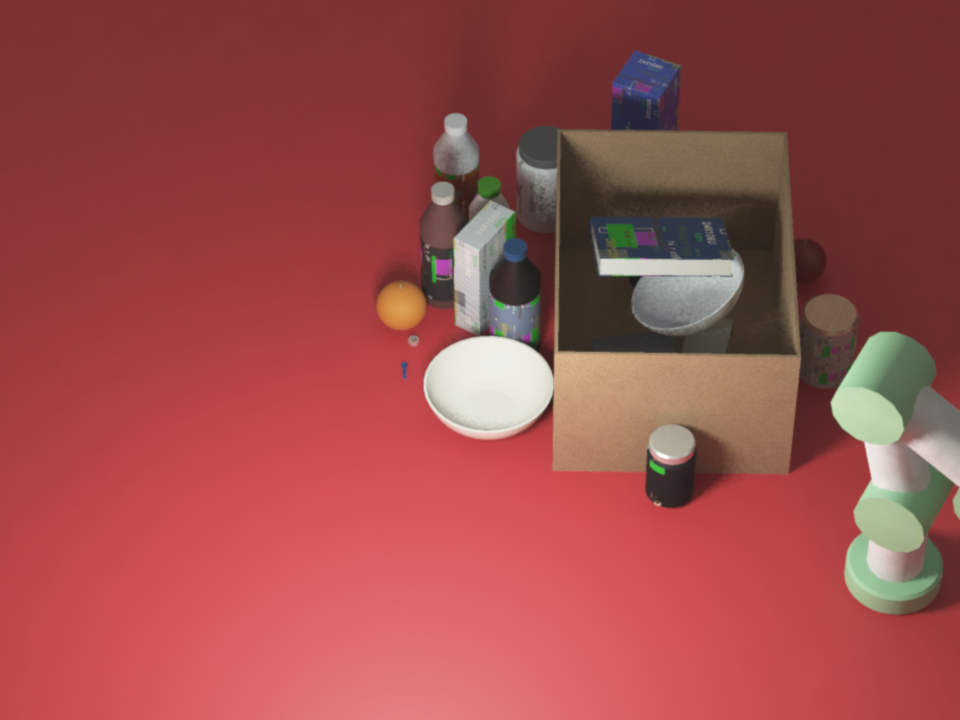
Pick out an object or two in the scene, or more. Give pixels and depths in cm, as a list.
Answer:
- box (478,264): 387.0 cm

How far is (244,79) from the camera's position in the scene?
4317 mm

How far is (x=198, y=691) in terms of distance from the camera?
11.756ft

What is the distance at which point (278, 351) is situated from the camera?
3956 mm

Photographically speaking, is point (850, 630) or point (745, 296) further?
point (745, 296)

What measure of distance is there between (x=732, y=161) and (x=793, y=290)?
11.59 inches

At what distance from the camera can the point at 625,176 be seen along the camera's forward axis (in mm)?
3976

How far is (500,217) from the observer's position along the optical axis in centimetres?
389.0

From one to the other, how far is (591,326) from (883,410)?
2.140ft

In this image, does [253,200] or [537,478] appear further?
[253,200]

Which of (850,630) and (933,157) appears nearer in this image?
(850,630)

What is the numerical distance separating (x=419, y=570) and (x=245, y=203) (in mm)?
695

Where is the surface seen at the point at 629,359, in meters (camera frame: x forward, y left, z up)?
(3.655, -0.183, 0.001)

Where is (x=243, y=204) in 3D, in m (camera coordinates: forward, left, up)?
(4.144, 0.328, 0.215)

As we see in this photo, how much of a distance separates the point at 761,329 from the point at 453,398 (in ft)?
1.401

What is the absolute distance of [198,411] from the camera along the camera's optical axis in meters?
3.886

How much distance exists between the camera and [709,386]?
12.099ft

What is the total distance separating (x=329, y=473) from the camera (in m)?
3.813
